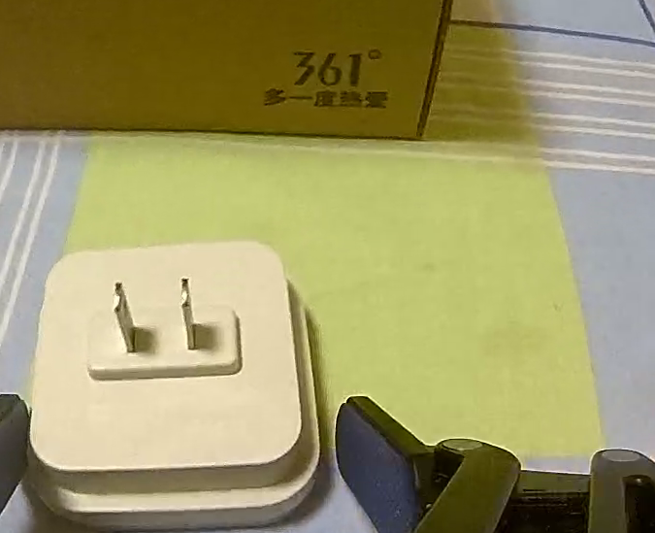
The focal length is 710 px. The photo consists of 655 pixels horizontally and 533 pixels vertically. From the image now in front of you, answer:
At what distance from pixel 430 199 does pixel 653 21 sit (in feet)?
0.527

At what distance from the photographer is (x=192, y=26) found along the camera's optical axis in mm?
189

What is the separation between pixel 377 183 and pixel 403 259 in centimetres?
2.8

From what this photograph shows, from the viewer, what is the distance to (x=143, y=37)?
190 mm

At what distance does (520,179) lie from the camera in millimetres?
224

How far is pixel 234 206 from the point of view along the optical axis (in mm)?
209

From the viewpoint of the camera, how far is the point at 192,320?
13.5cm

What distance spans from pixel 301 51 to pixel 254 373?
0.340ft

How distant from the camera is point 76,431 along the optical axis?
121 millimetres

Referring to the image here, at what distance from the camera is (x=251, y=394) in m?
0.129

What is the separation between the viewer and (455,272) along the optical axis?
0.202 m

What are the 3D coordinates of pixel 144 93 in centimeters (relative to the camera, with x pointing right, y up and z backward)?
(-5.4, 5.2, -20.9)

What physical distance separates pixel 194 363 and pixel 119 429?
18mm

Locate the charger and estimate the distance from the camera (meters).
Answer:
(176, 391), 0.128 meters

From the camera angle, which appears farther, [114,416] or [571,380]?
[571,380]

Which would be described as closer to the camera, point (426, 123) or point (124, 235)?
point (124, 235)

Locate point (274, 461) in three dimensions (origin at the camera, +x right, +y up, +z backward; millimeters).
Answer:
(-8, -34, -122)

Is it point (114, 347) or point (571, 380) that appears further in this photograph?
point (571, 380)
